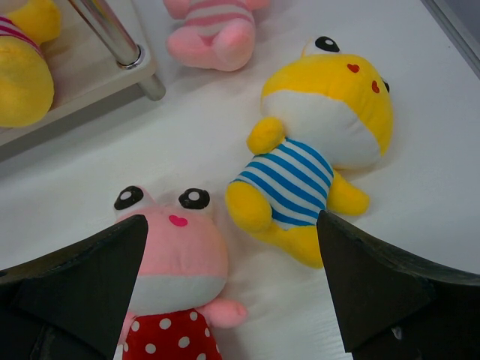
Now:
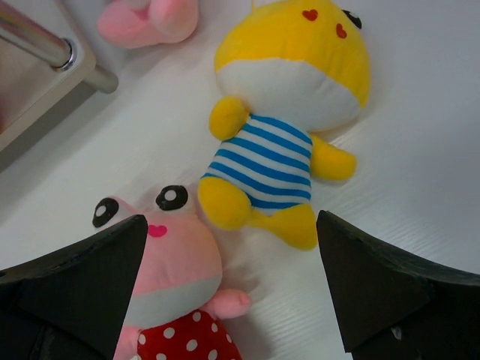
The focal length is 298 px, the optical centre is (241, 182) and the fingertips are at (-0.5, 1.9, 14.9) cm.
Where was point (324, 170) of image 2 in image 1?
[339, 203]
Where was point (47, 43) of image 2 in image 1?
[124, 43]
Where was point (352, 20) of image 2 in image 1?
[383, 83]
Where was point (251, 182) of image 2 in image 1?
[276, 195]
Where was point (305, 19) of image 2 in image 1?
[349, 70]
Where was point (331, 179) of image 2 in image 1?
[344, 213]
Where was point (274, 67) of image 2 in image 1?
[316, 101]
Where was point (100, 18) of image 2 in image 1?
[171, 35]
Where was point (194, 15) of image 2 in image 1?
[250, 51]
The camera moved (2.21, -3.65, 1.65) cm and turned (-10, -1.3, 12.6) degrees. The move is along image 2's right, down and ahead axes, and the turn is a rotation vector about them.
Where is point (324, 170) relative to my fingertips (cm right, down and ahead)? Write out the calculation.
Same point in image 1: (339, 203)
Lens distortion: small
Corrected for the turn = (339, 203) rotated by (10, 1.3, -12.6) degrees = (344, 128)
Parallax in y = 128 - 170 = -42 px
Pixels from centre = 128 - 182 = -54 px
Depth = (focal length × move down - pixels from centre × move ahead) / parallax = (298 × (-3.65) - (-54) × 1.65) / (-42) = (-1087.7 - (-89.1)) / (-42) = -998.6 / (-42) = 23.8 cm
Right of the camera = (x - centre x) × depth / focal length = (324 - 241) × 23.8 / 298 = 6.6 cm
Down from the camera = (y - centre y) × depth / focal length = (170 - 182) × 23.8 / 298 = -1.0 cm
From the fingertips = (right, down, depth) - fingertips = (6.6, -1.0, 23.8) - (-0.5, 1.9, 14.9) = (7.1, -2.9, 8.9) cm
Would the fingertips close on that exact spot? no
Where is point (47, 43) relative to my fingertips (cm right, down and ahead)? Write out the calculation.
Same point in image 1: (124, 43)
Lens distortion: small
Corrected for the turn = (124, 43) rotated by (10, 1.3, -12.6) degrees = (85, 8)
Parallax in x = 85 - 47 = 38 px
Pixels from centre = 85 - 241 = -156 px
Depth = (focal length × move right - pixels from centre × move ahead) / parallax = (298 × 2.21 - (-156) × 1.65) / 38 = (658.58 - (-257.4)) / 38 = 915.98 / 38 = 24.1 cm
Right of the camera ≈ -16.0 cm
Down from the camera ≈ -11.4 cm
From the fingertips = (right, down, depth) - fingertips = (-16.0, -11.4, 24.1) - (-0.5, 1.9, 14.9) = (-15.5, -13.3, 9.2) cm
Would the fingertips close on that exact spot? no
